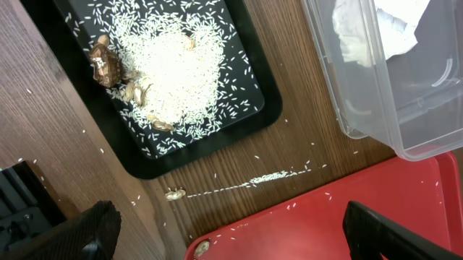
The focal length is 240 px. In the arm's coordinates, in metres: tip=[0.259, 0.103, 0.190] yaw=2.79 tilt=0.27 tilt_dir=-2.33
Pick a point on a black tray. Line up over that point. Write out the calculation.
Black tray: at (145, 167)
Spot straight below the gripper: (213, 123)
Gap right in the picture ≈ -0.082 m
Gap up in the picture ≈ -0.051 m
Picture right, in the arm's axes = (cos(yaw), sin(yaw)) = (cos(2.79), sin(2.79)) = (-0.939, 0.344)
Picture up, in the arm's axes = (-sin(yaw), cos(yaw)) = (-0.344, -0.939)
Move = gap right × picture right + gap up × picture up = -0.082 × (-0.939, 0.344) + (-0.051) × (-0.344, -0.939) = (0.095, 0.020) m
Target = tip + move = (0.259, 0.103) + (0.095, 0.020) = (0.354, 0.123) m
Distance to move = √(0.095² + 0.020²) = 0.097 m
Lined up already (within 0.02 m)? 0.097 ≥ 0.02, so no
